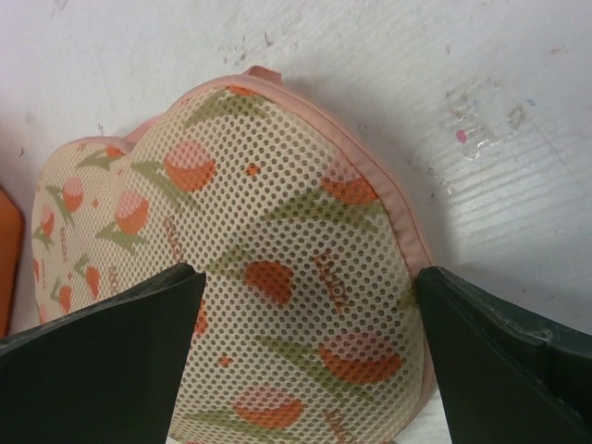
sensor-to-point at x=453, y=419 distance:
111 mm
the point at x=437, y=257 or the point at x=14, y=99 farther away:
the point at x=14, y=99
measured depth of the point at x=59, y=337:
79 mm
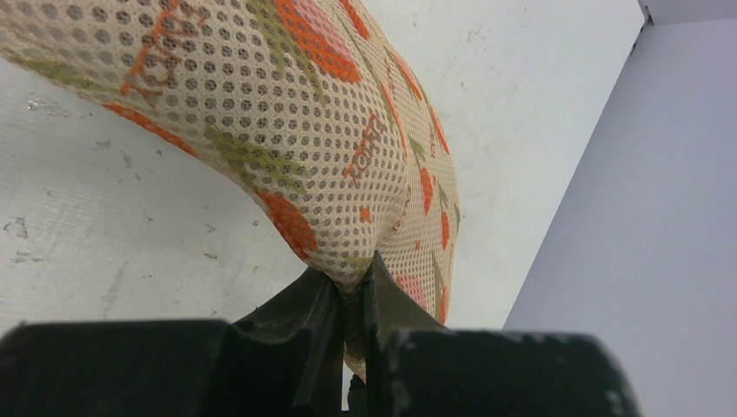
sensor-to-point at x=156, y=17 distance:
64 mm
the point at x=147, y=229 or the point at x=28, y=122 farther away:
the point at x=147, y=229
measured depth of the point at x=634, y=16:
583 mm
